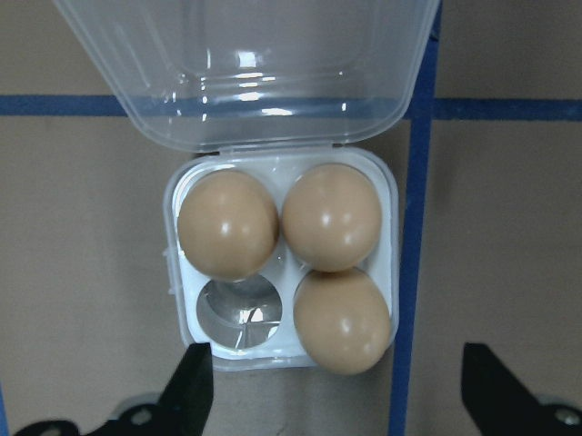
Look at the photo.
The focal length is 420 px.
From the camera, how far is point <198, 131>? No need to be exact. ~0.20 meters
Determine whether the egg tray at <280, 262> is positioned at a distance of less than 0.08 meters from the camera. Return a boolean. false
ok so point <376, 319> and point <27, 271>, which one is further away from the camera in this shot point <27, 271>
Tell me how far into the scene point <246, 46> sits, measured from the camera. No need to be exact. ~0.20 meters
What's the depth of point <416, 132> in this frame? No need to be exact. ~0.21 meters
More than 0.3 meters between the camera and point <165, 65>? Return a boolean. false
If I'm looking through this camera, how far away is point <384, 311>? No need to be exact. ~0.18 meters
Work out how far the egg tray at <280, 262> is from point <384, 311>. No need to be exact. ~0.05 meters
